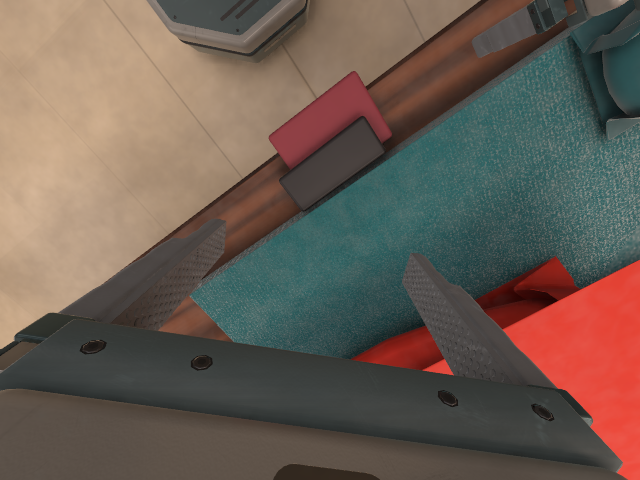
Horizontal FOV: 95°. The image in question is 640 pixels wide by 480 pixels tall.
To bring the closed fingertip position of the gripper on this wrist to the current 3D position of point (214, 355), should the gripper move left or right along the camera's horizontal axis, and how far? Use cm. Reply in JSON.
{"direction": "left", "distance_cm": 2.3}

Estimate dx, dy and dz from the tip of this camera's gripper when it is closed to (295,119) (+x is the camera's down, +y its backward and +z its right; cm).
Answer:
(-25.4, -39.2, -4.8)

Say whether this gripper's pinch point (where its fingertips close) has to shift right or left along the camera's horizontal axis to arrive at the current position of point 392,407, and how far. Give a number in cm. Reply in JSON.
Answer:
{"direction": "right", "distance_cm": 1.8}

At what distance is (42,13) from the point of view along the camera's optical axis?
108.6 cm

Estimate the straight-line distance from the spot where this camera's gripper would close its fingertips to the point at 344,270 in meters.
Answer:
0.466

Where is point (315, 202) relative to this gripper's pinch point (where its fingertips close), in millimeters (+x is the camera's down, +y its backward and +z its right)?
(-90, -430, -8)

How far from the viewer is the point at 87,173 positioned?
1.284 m

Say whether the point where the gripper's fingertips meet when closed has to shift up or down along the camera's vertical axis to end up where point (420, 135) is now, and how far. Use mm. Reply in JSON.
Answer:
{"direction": "up", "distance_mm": 215}

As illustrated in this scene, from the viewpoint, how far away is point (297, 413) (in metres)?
0.059

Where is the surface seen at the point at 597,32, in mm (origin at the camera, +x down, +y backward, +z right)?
(-348, -493, 465)

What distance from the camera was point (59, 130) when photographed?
1.224m

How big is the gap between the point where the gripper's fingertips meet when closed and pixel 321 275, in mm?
469

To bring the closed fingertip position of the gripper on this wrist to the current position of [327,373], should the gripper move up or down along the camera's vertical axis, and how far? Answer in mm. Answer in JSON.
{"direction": "down", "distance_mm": 24}

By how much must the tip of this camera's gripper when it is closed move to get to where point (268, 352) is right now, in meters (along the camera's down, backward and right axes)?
(0.020, 0.134, -0.011)

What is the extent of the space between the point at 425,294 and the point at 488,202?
540 millimetres

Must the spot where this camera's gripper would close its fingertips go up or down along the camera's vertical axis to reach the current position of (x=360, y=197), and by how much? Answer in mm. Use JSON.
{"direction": "up", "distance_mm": 97}

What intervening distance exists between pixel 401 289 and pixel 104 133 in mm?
1339

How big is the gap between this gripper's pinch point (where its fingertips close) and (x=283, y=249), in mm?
448

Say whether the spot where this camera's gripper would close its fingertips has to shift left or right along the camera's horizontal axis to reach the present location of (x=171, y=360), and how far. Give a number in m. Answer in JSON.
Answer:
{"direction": "left", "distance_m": 0.031}

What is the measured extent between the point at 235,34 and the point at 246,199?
0.571 meters
